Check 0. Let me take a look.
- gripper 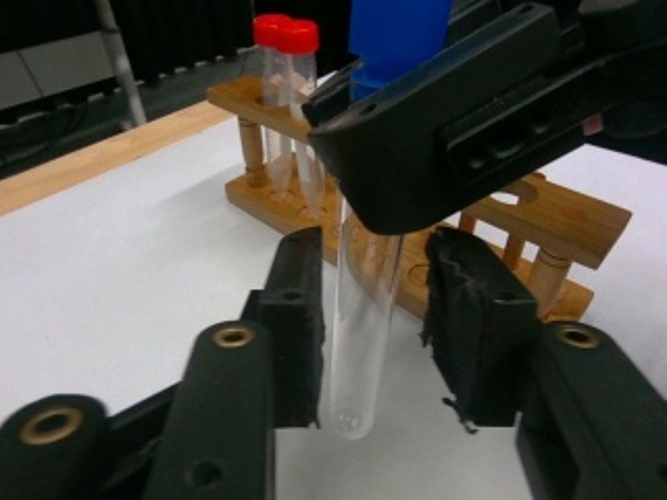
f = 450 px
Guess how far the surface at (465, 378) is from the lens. 3.1 in.
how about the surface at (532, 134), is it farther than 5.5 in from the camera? No.
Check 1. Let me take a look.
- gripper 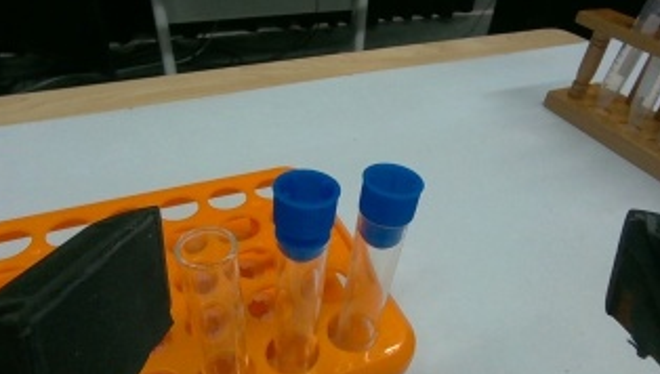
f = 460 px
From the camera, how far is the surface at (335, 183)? 4.5 in.
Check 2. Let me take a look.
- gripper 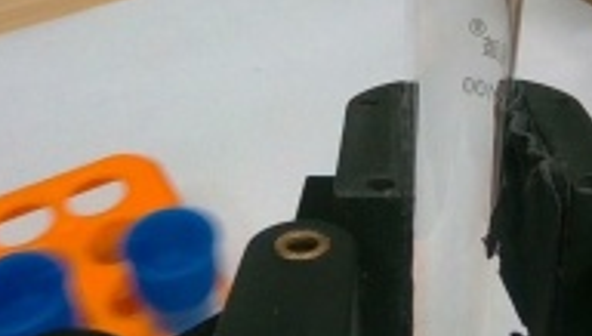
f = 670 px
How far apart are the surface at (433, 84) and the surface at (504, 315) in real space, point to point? 6.9 in.
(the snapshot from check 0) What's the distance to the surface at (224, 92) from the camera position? 11.1 in.
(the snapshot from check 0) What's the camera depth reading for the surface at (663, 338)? 9.4 in.
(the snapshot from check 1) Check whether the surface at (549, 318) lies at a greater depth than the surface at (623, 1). No.
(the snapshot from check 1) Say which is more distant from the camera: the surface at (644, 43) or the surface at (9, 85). The surface at (9, 85).
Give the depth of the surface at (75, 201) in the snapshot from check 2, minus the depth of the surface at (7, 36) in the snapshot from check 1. -54.3 in.
